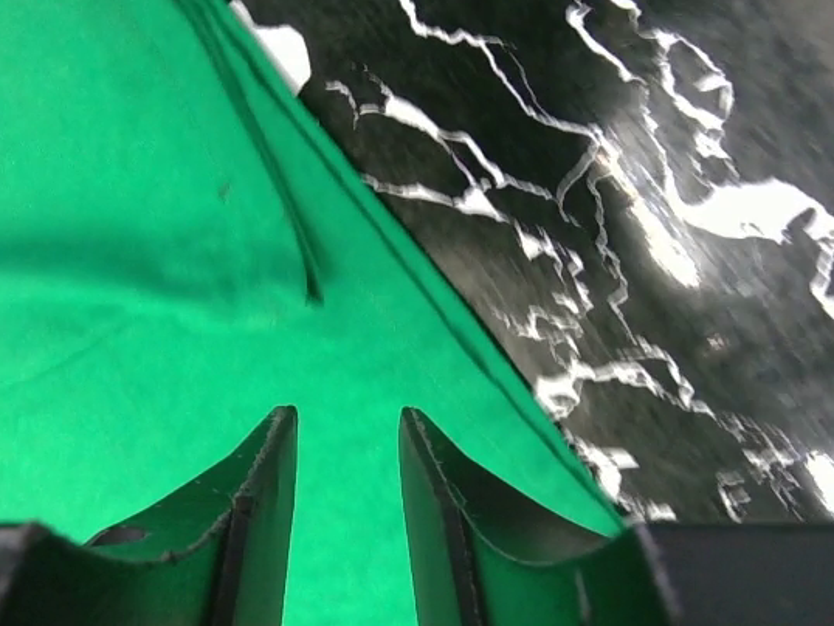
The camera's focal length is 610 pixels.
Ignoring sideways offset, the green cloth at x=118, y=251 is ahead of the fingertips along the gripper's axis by 8.1 centimetres.
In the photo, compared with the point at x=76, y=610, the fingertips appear higher.
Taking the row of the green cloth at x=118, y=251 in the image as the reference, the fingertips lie below it.
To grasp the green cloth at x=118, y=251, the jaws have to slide left.
